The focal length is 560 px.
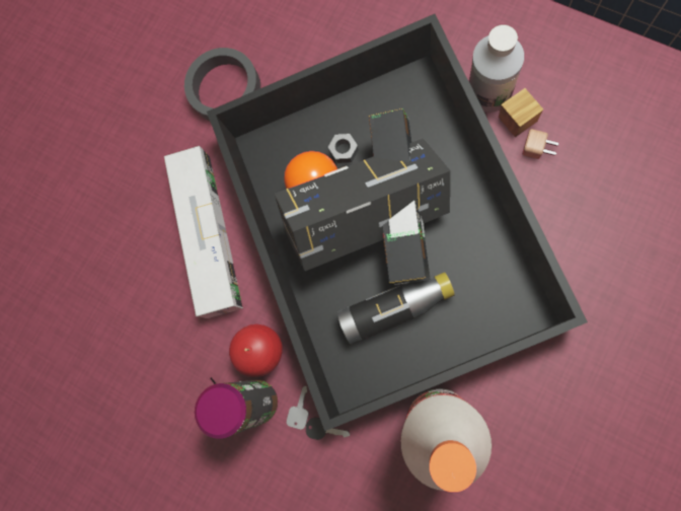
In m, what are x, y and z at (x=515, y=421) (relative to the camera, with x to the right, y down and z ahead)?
(0.202, 0.191, 0.645)

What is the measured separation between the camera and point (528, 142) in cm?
68.1

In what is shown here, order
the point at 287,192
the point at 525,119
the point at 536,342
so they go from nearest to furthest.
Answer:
the point at 536,342, the point at 287,192, the point at 525,119

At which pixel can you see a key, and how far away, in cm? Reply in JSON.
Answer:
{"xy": [318, 430], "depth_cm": 67.2}

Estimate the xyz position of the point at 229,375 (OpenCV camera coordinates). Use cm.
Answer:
(-13.7, 14.8, 70.3)

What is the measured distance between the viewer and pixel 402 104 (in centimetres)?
73.5

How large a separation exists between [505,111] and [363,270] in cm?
26.2

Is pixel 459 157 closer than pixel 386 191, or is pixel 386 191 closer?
pixel 386 191

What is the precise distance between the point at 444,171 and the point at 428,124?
130mm

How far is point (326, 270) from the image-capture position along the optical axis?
2.321 ft

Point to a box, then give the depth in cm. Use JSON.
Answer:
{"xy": [203, 233], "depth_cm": 70.2}

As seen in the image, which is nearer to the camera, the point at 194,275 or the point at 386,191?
the point at 386,191

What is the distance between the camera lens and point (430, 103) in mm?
730

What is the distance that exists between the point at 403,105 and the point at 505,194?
0.182 metres

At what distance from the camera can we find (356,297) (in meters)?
0.696

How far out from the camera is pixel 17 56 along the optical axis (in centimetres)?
83.6

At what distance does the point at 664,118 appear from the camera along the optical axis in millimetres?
686

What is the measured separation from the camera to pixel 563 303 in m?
0.607

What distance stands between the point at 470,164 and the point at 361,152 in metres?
0.141
